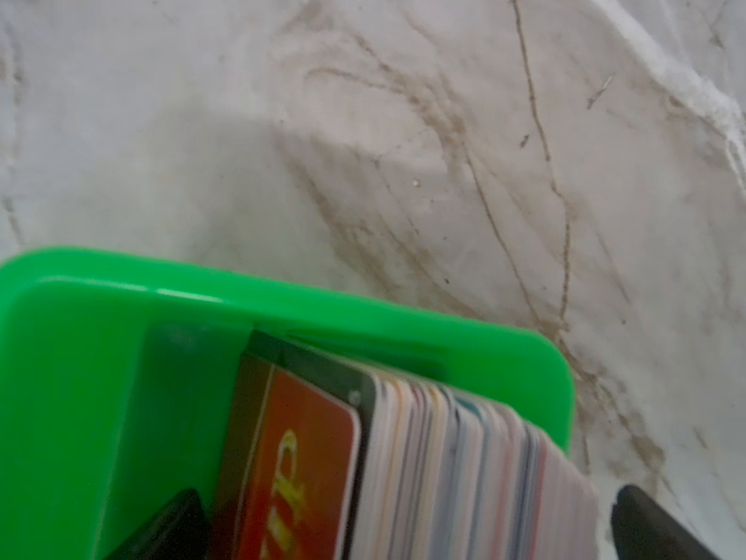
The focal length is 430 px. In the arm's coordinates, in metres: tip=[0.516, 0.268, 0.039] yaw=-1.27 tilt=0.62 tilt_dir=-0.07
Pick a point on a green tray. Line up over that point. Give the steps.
Green tray: pixel (100, 447)
Where the gripper would land: (398, 483)
Gap right in the image: about -0.068 m
Gap up in the image: about 0.014 m
Image right, in the arm's axes = (cos(yaw), sin(yaw)) = (cos(-1.27), sin(-1.27)) = (0.296, -0.955)
Image up, in the arm's axes = (-sin(yaw), cos(yaw)) = (0.955, 0.296)
Move = gap right * image right + gap up * image up = -0.068 * (0.296, -0.955) + 0.014 * (0.955, 0.296) = (-0.007, 0.069) m
Target = tip + move = (0.516, 0.268) + (-0.007, 0.069) = (0.509, 0.337) m
Distance to move = sqrt((-0.007)^2 + 0.069^2) = 0.069 m
Lined up before moving (within 0.02 m)? 0.069 >= 0.02, so no
